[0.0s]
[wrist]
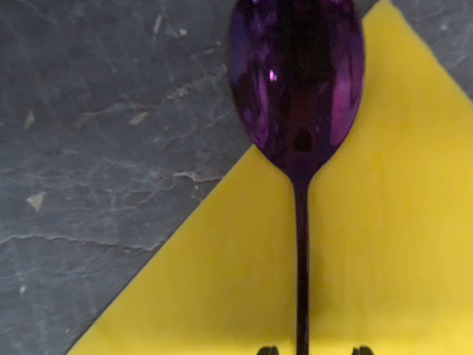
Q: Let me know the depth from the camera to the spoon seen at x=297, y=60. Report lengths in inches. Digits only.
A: 3.3
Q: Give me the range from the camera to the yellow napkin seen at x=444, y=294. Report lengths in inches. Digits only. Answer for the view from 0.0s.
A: 4.0
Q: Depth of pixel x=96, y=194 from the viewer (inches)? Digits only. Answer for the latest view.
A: 4.7
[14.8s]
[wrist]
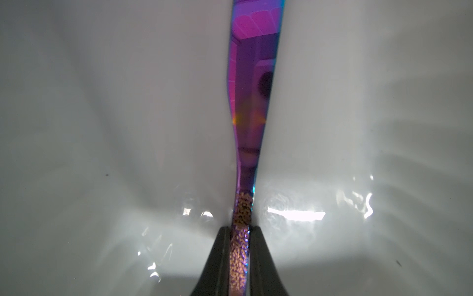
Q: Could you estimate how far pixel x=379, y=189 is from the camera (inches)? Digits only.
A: 3.3
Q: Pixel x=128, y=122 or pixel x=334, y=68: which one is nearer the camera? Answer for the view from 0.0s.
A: pixel x=334, y=68
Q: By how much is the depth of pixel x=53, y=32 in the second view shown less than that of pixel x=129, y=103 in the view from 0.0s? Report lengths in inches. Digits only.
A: 2.1
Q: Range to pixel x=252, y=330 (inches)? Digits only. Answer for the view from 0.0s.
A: 4.5
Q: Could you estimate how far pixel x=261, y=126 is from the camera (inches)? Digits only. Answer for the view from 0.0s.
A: 3.8
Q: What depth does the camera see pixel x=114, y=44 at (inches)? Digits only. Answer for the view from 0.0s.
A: 4.4
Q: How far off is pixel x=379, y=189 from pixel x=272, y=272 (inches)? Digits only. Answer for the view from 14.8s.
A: 2.6
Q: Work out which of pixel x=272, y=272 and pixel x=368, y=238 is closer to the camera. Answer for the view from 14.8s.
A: pixel x=272, y=272
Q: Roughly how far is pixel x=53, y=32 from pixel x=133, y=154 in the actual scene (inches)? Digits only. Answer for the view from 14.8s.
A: 2.0
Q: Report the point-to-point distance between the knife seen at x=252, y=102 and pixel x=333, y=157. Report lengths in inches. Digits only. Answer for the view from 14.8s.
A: 1.8
